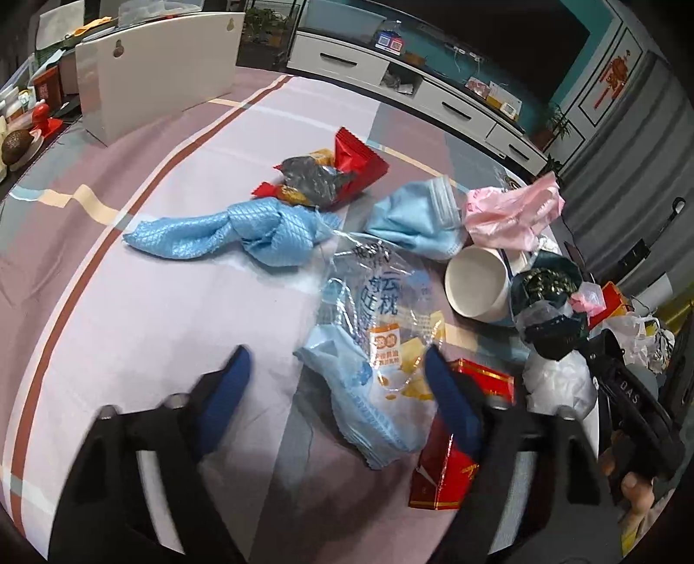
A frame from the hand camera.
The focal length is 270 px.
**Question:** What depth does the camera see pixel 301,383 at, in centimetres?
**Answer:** ~12.7 centimetres

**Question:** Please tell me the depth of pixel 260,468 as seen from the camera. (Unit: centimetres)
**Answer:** ~9.8 centimetres

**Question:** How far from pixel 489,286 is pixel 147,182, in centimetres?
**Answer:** ~26.0 centimetres

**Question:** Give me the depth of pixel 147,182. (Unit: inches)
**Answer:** ~6.2 inches

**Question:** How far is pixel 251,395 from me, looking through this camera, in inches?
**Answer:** ~4.6 inches

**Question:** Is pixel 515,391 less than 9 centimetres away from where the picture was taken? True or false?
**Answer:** False

